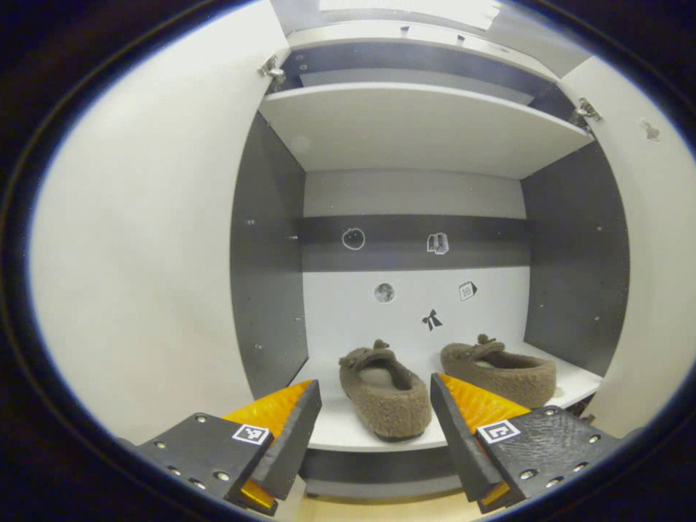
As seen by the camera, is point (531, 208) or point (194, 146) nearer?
point (194, 146)

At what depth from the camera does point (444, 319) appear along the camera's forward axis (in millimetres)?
455

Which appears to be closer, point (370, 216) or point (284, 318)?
point (284, 318)

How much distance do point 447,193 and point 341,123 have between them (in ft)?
0.946

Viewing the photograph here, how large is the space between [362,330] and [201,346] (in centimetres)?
37.7

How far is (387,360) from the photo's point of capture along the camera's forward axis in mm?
310

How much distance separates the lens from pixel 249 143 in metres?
0.233

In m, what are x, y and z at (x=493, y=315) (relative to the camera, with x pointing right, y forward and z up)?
(0.331, 0.442, -0.143)

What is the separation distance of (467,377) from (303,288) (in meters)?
0.364

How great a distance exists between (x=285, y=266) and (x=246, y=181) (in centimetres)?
18.2

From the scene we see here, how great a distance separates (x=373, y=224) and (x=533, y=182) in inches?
15.70

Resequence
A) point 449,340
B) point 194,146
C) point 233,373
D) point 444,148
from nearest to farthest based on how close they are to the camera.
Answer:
point 194,146, point 233,373, point 444,148, point 449,340

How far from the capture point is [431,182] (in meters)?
0.458

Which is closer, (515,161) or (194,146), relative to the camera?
(194,146)

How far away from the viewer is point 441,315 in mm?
457

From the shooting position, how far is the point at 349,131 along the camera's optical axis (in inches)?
12.56

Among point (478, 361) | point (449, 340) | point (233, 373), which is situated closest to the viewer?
point (233, 373)

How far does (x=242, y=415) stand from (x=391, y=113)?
392 mm

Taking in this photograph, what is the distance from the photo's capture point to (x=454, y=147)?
34.2cm

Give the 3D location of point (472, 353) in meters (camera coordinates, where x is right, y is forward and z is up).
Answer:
(0.185, 0.288, -0.160)

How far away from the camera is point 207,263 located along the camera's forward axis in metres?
0.156

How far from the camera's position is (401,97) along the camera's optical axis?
22.2 cm

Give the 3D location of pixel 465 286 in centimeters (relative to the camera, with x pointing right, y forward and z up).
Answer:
(25.1, 45.1, -6.3)
